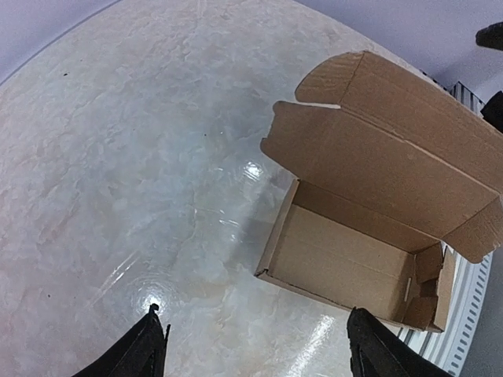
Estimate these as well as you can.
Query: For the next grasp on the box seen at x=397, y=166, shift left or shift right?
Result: right
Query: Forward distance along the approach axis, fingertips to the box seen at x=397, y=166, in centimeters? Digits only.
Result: 12.6
